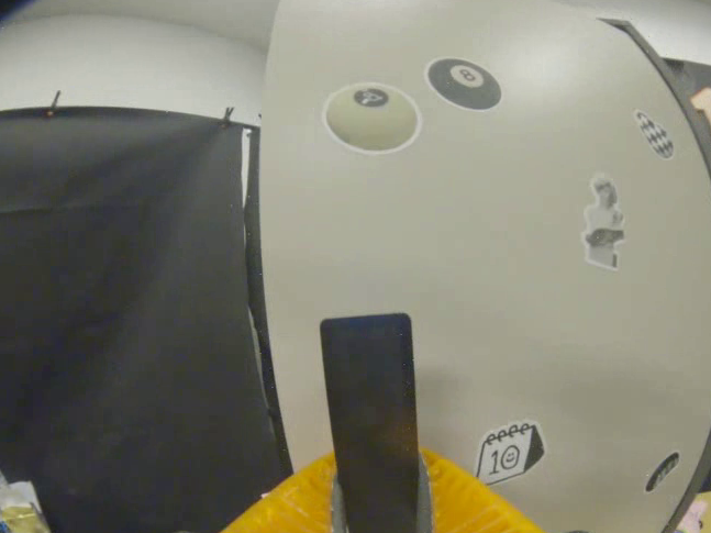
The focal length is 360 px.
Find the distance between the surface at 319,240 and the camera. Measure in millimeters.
Approx. 160 mm
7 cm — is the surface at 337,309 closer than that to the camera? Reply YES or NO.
NO
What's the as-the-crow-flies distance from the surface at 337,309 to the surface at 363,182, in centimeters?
Approx. 6.7 cm
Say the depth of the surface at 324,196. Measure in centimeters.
Approx. 16.2 cm
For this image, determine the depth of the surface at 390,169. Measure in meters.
Approx. 0.164 m
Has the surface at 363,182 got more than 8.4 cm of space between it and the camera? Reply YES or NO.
YES
